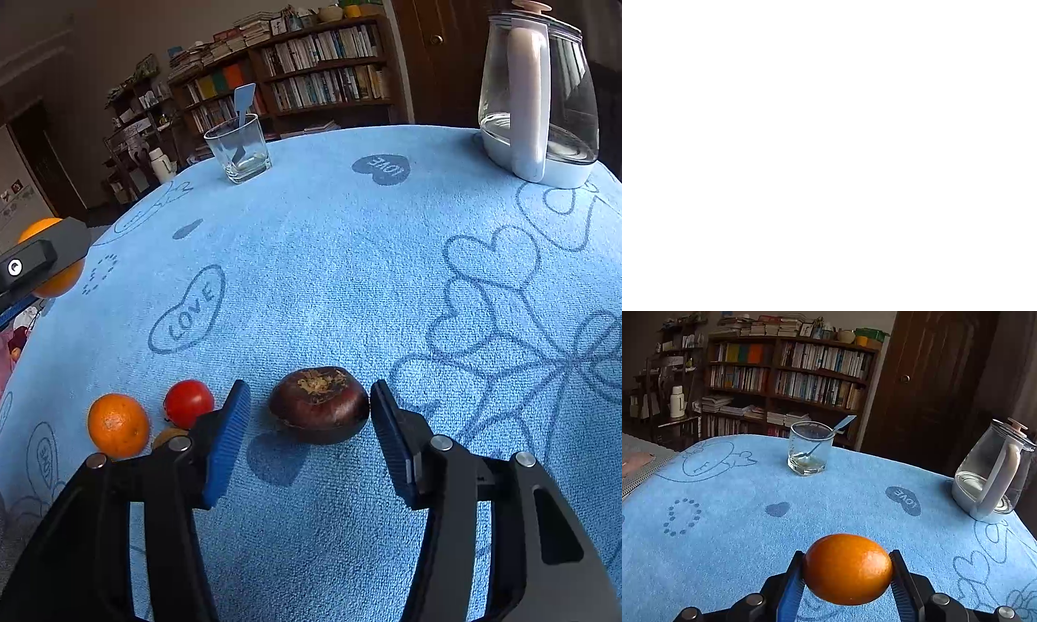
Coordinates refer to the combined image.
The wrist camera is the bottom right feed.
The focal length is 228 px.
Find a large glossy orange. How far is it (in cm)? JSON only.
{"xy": [848, 568], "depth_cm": 9.6}
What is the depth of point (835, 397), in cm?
172.1
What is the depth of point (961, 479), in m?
0.449
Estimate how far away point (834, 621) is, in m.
0.191
